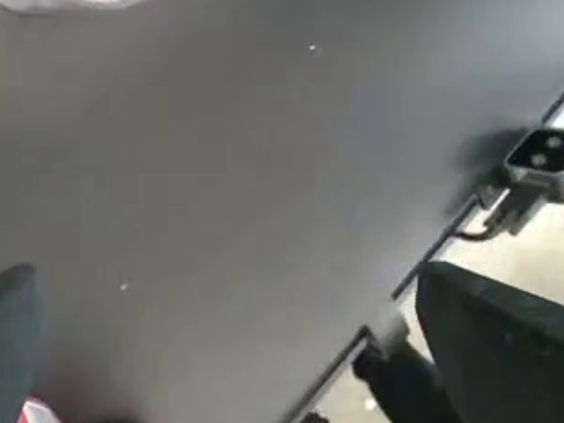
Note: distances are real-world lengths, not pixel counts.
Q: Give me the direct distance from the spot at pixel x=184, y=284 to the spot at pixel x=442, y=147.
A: 199 millimetres
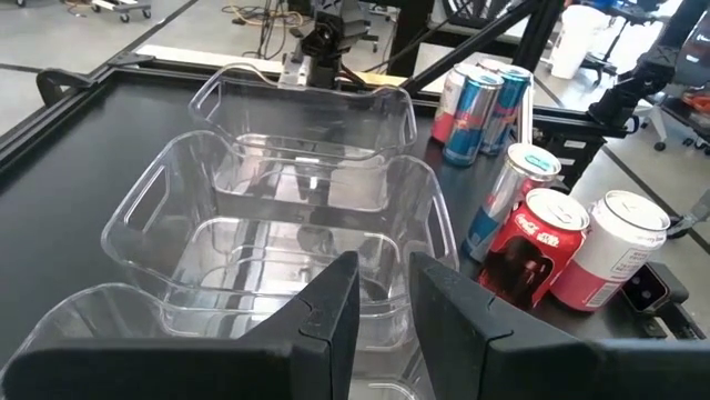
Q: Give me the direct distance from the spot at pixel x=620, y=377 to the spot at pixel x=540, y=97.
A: 3454 millimetres
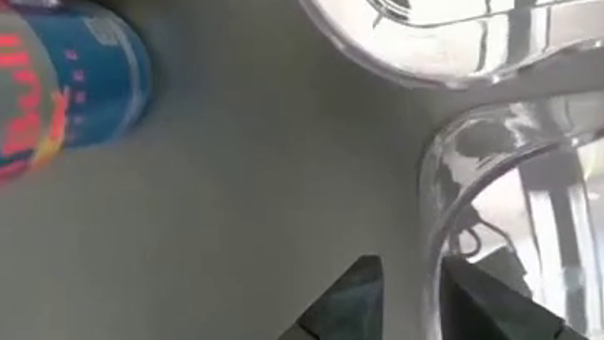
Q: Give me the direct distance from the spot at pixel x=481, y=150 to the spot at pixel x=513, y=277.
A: 56 millimetres
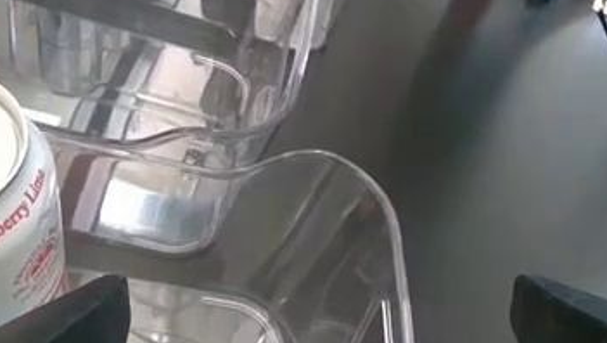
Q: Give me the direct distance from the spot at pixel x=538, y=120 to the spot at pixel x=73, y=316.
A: 406 millimetres
